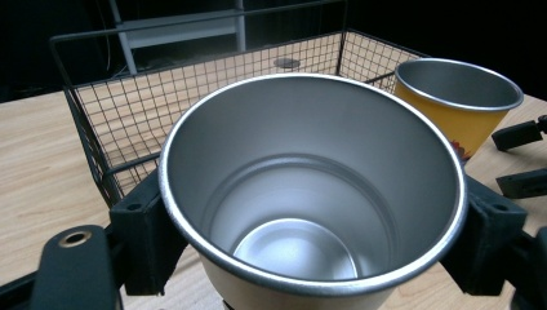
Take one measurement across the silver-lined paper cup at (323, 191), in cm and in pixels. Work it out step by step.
True span ≈ 6.6 cm
Edge pixels: (161, 191), (466, 191)
Span in pixels = 466 − 161 = 305 px
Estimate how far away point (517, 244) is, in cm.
6.4
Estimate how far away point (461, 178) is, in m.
0.063
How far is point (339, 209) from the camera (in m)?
0.114
